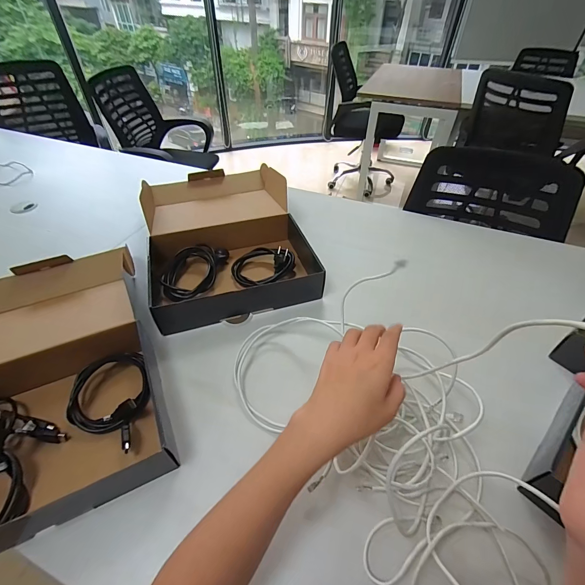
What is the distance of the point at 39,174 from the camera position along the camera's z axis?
1055 millimetres

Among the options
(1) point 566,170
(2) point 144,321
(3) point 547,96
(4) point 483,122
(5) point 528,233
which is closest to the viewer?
(2) point 144,321

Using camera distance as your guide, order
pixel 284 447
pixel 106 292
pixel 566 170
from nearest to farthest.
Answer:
pixel 284 447 < pixel 106 292 < pixel 566 170

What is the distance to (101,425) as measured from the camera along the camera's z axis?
0.47 metres

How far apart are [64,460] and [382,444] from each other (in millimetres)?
461

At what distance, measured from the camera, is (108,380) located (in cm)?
54.2

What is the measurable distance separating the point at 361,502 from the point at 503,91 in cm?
179.1

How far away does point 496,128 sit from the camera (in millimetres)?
1597

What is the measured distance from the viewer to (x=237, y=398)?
51.6cm

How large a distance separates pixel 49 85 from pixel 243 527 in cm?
214.5

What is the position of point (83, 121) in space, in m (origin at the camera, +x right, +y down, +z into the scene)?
(-1.116, -0.913, 1.682)

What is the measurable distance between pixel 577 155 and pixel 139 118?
93.74 inches

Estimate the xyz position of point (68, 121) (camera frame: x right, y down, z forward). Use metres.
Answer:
(-1.186, -0.903, 1.664)

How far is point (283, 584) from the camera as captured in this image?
36.7 cm

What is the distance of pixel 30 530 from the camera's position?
385 mm

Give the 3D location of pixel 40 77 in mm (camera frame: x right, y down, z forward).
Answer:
(-1222, -1043, 1531)

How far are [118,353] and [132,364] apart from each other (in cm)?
3.0

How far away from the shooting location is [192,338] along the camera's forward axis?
61.0cm

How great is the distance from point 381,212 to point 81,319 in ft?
2.75

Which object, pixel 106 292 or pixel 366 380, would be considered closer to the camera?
pixel 366 380

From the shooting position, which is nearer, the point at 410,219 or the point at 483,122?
the point at 410,219

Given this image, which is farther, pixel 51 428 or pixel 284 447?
pixel 51 428

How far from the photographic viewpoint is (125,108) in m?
1.73
